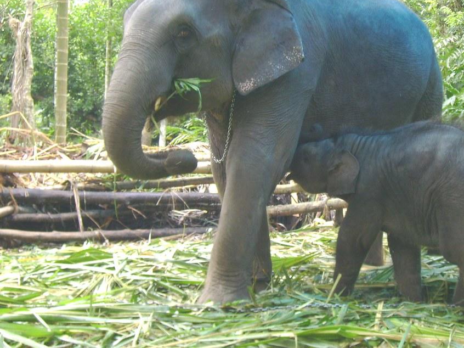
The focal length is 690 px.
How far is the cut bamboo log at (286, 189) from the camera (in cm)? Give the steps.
Endpoints: (273, 192), (302, 189)
True size ≈ 29.2 cm
Apparent size = √((302 - 273)² + (192 - 189)²) = 29 px
Depth = focal length · true size / apparent size = 690 · 29.2 / 29 = 694.8 cm
